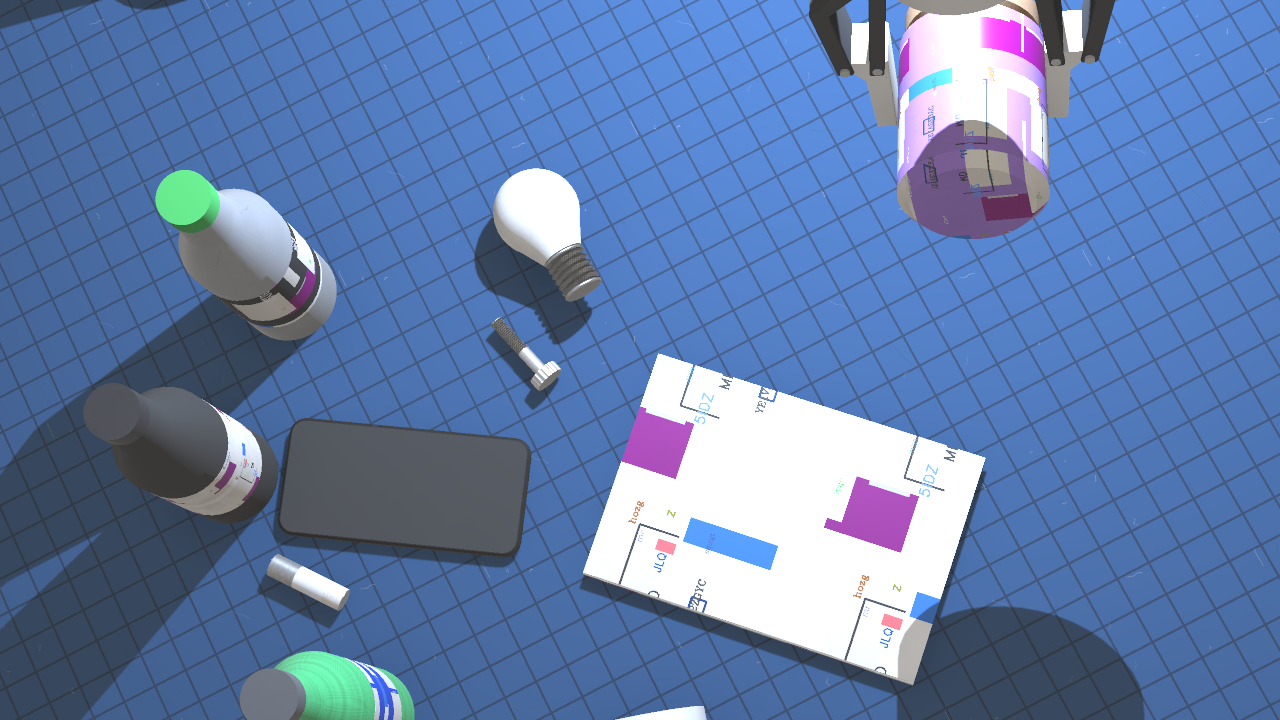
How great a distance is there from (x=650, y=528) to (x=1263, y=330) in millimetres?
384

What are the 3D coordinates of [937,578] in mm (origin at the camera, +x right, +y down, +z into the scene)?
(175, 129, 1365)

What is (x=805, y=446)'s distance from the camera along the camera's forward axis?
1.387m

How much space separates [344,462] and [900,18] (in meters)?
0.440

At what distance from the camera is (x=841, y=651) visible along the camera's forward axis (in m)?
1.362

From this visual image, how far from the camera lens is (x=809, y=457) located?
1.385 meters

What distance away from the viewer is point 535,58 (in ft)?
4.788

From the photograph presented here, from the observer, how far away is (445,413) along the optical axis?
1421mm

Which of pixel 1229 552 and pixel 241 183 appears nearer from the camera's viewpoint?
pixel 1229 552

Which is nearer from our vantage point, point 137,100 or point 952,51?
point 952,51

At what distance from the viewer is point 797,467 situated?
138.5cm

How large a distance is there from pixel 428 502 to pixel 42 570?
24.4 cm

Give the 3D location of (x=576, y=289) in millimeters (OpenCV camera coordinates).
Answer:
(-38, -42, 1389)

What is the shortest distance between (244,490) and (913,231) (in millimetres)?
432

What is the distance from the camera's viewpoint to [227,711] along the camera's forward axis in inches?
55.06

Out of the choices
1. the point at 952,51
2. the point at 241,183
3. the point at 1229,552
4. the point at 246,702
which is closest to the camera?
the point at 952,51

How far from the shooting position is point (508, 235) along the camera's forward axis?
139.8 cm
